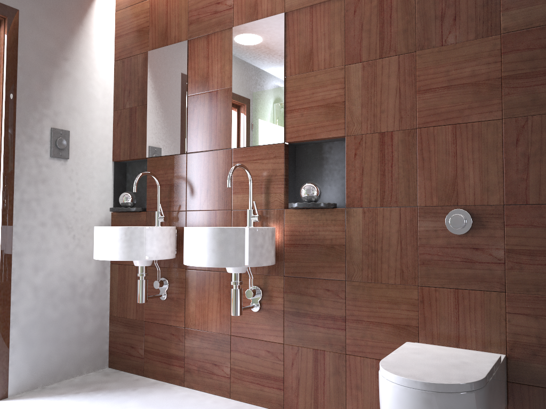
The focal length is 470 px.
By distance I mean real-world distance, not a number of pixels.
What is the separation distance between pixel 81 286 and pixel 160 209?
2.20 feet

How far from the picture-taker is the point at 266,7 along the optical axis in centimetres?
235

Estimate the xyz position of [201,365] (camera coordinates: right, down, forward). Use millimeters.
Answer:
(-375, 849, 2489)

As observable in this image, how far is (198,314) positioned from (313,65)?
1402 millimetres

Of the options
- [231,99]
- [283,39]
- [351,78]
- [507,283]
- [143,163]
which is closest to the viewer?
[507,283]

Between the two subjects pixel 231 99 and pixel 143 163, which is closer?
pixel 231 99

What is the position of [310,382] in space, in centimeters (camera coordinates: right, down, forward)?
(17, 81, 214)

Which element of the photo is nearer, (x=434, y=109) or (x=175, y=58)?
(x=434, y=109)

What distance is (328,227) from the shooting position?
2118mm

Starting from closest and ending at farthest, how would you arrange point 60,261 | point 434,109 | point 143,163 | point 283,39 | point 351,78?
point 434,109 < point 351,78 < point 283,39 < point 60,261 < point 143,163

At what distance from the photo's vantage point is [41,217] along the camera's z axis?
8.38 feet

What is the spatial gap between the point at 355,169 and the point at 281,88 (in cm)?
56

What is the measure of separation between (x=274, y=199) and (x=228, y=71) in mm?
736

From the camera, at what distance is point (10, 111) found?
243 centimetres

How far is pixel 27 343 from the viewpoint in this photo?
8.13 ft

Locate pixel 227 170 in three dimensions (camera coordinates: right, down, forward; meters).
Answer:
(-0.23, -0.18, 2.45)

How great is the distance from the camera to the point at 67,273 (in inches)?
105

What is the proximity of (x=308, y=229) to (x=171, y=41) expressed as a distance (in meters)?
1.39

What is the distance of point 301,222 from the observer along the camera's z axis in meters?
2.20

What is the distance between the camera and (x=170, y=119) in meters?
2.68

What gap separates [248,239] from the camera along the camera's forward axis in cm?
197

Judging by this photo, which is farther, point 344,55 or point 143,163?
point 143,163

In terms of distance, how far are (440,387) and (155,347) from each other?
1793mm
